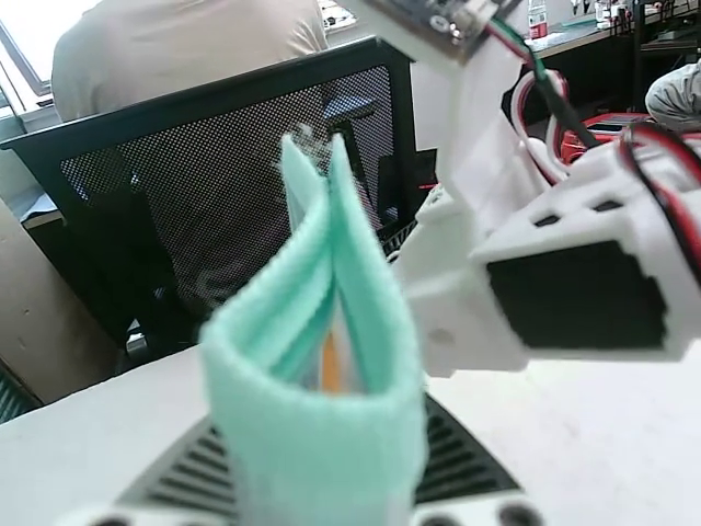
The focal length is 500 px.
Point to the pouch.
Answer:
(319,373)

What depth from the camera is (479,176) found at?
150 millimetres

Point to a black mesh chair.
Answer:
(218, 174)
